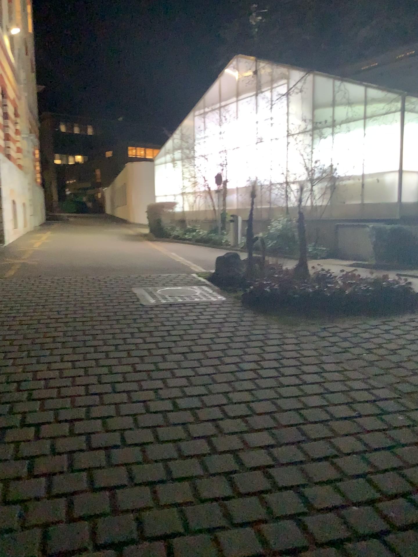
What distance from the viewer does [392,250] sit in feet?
15.4

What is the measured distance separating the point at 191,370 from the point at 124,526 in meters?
1.93

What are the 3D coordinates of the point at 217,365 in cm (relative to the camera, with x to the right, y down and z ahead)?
(8, 81, 401)

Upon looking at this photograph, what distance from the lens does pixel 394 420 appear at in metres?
3.02

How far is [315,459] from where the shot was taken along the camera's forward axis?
2.56 metres

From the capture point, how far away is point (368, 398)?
11.0ft

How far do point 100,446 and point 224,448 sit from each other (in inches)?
28.1

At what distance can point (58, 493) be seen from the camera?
7.25 ft

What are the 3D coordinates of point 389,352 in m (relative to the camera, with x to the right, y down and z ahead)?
(1.70, 0.75, 4.32)

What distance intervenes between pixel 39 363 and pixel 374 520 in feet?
9.55

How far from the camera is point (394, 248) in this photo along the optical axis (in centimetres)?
466

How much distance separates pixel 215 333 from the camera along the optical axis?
16.3 ft

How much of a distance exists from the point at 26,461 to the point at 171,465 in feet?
2.58

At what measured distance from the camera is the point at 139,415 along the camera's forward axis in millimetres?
3037

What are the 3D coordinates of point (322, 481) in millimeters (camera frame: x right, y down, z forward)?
(585, 1070, 2365)

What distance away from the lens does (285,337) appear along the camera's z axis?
486 cm

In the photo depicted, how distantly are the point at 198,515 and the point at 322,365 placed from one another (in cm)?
221
